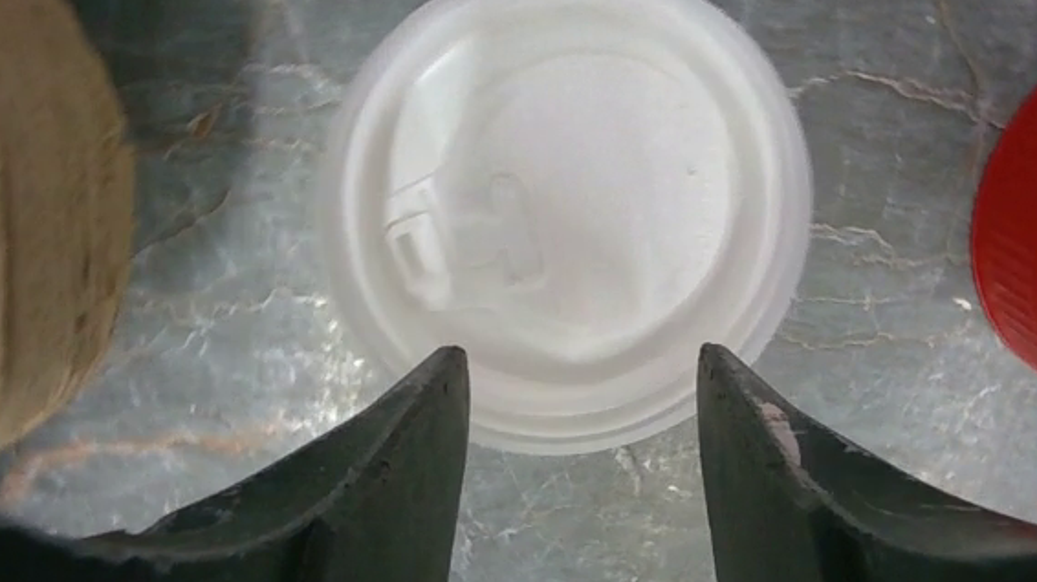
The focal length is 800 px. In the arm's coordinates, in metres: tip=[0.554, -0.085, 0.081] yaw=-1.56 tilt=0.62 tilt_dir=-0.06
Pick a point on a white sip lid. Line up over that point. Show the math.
White sip lid: pixel (568, 160)
Where the gripper would land: (577, 341)
Gap right in the image ~ -0.002 m
Gap up in the image ~ 0.037 m
Image right, in the arm's axes = (cos(yaw), sin(yaw)) = (cos(-1.56), sin(-1.56)) = (0.011, -1.000)
Image up, in the arm's axes = (-sin(yaw), cos(yaw)) = (1.000, 0.011)
Move = gap right * image right + gap up * image up = -0.002 * (0.011, -1.000) + 0.037 * (1.000, 0.011) = (0.037, 0.002) m
Goal = tip + move = (0.554, -0.085) + (0.037, 0.002) = (0.591, -0.083) m
Length of the move = sqrt(0.037**2 + 0.002**2) = 0.037 m
Lined up already (within 0.02 m)? 0.037 >= 0.02, so no
